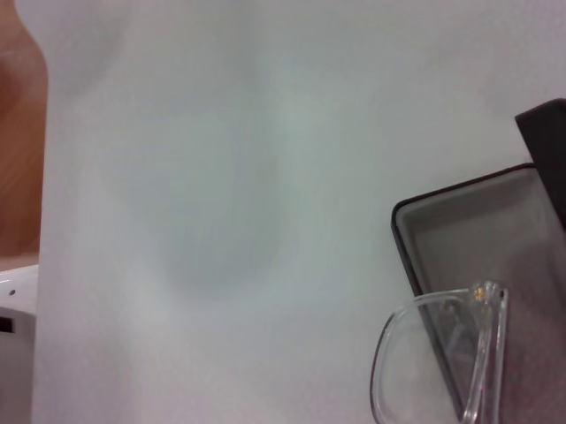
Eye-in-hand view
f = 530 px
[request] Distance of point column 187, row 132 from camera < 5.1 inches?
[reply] No
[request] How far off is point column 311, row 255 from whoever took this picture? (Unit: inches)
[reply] Approx. 10 inches
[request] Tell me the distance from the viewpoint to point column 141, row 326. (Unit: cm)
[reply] Approx. 24 centimetres
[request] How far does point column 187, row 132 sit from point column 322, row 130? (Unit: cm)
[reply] Approx. 7 centimetres
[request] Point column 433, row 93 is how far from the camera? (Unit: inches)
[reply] Approx. 10 inches
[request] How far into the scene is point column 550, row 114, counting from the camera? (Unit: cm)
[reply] Approx. 17 centimetres
